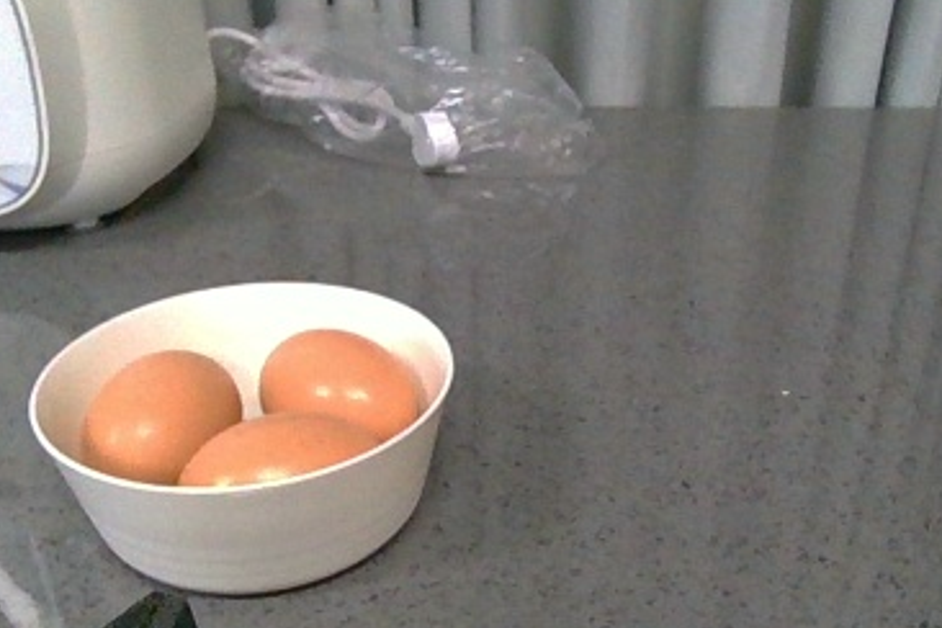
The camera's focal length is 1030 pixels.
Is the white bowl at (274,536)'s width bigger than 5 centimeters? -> Yes
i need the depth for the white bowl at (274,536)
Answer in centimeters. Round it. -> Estimated at 26 centimeters.
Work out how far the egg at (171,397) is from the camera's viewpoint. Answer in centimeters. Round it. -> 29 centimeters or so.
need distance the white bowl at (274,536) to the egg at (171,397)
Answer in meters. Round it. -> Looks like 0.06 meters.
